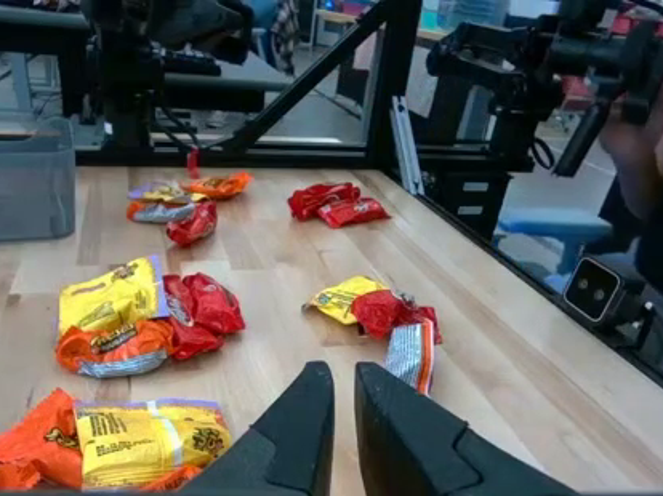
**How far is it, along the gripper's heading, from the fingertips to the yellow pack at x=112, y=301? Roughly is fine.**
23cm

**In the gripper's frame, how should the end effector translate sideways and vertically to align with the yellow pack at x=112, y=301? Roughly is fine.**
14cm to the left and 7cm down

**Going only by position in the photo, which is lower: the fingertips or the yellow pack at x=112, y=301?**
the fingertips

